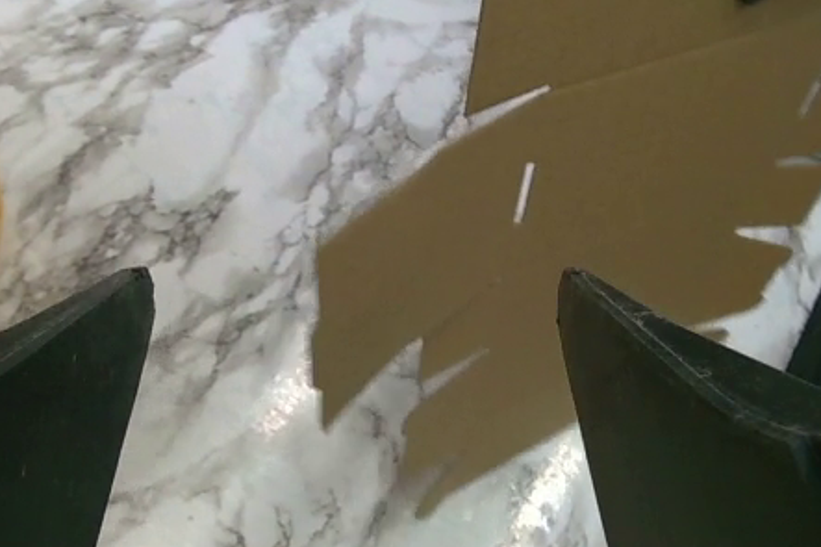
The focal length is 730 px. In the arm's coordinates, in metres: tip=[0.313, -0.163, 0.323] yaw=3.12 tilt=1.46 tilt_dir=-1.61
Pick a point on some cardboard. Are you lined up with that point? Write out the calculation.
Cardboard: pixel (677, 112)
Going straight down, the gripper lands at: (260, 526)
Error right in the image ~ 0.132 m
Error up in the image ~ 0.112 m
Image right, in the arm's axes = (cos(yaw), sin(yaw)) = (cos(3.12), sin(3.12)) = (-1.000, 0.022)
Image up, in the arm's axes = (-sin(yaw), cos(yaw)) = (-0.022, -1.000)
Move = error right * image right + error up * image up = 0.132 * (-1.000, 0.022) + 0.112 * (-0.022, -1.000) = (-0.134, -0.109) m
Goal = tip + move = (0.313, -0.163) + (-0.134, -0.109) = (0.179, -0.272) m
Distance to move = sqrt((-0.134)**2 + (-0.109)**2) = 0.173 m
Lined up (within 0.02 m)? 0.173 >= 0.02, so no
